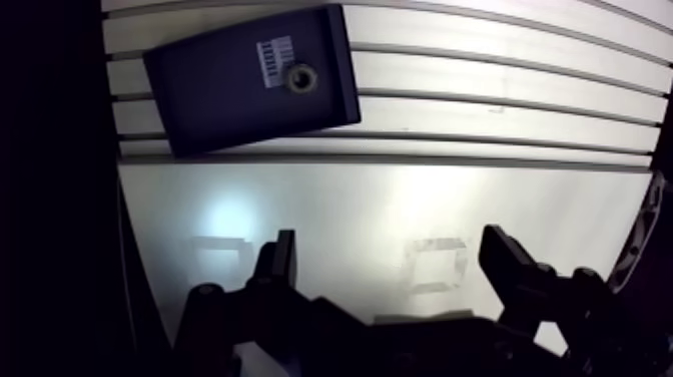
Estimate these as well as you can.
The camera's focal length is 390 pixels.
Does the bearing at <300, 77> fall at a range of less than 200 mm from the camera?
no
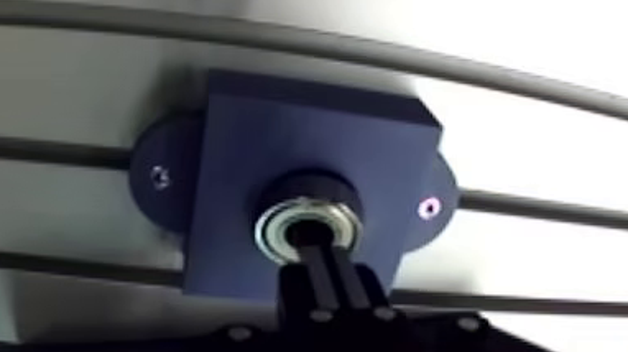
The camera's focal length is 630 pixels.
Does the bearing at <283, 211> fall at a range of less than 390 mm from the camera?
yes
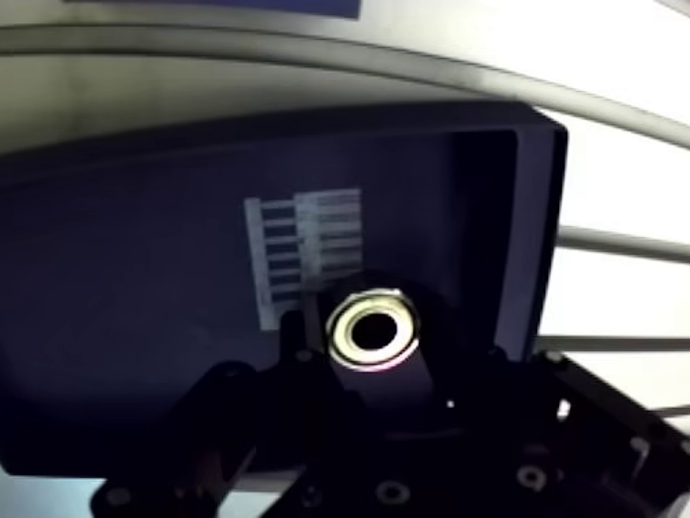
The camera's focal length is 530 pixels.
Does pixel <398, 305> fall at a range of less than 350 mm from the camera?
yes
